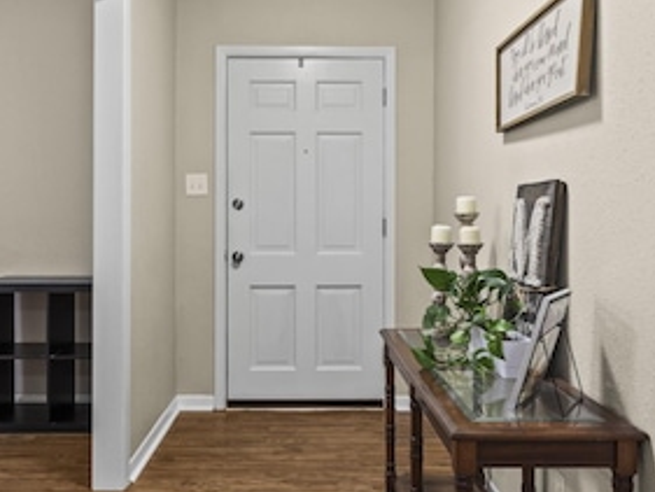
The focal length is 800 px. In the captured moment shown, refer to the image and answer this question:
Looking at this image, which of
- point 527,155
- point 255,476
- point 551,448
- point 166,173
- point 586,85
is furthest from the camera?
point 166,173

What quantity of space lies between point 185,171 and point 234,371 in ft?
3.74

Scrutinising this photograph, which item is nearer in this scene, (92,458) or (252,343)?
(92,458)

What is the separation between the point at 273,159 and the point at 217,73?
553mm

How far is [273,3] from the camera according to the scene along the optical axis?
4.31 metres

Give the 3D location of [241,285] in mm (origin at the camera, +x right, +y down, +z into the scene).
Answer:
(-479, 217, 4408)

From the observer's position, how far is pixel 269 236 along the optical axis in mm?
4402

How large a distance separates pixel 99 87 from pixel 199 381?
6.22 ft

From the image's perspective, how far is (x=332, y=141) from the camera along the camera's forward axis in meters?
4.40

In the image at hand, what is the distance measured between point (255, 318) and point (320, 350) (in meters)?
0.41

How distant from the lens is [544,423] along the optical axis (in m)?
1.68

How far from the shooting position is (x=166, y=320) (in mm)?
4066

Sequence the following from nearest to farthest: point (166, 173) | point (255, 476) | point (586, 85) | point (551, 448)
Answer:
point (551, 448)
point (586, 85)
point (255, 476)
point (166, 173)

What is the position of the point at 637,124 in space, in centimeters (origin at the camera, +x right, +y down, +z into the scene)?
(66, -26, 170)

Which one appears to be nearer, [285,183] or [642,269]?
[642,269]

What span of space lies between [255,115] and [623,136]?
9.25 feet

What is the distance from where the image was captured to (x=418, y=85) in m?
4.37

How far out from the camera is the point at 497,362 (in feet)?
7.14

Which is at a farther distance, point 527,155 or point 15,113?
point 15,113

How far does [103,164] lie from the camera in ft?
10.0

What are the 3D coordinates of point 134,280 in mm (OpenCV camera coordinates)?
(-805, 144, 3304)

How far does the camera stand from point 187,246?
14.1ft

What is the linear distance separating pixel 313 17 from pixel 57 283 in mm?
1947
